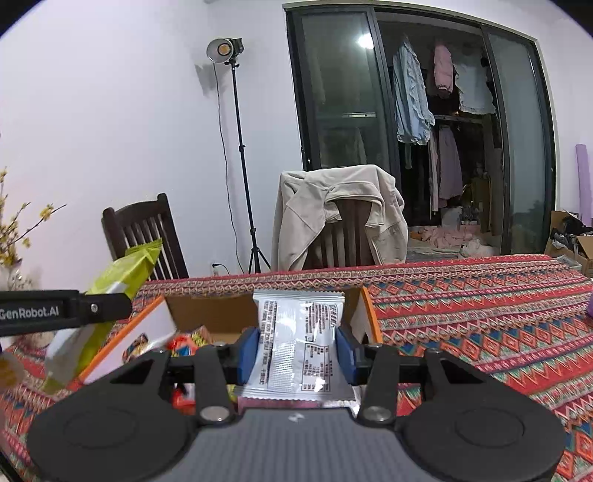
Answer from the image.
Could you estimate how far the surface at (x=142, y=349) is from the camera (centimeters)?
34.8 cm.
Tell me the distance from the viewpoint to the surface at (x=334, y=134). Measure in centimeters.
182.7 cm.
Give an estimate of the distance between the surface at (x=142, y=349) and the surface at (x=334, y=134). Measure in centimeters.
190.6 cm.
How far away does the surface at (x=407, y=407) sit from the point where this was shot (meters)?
0.248 m.
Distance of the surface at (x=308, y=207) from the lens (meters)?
1.126 m.
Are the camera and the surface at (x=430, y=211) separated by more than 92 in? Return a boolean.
True
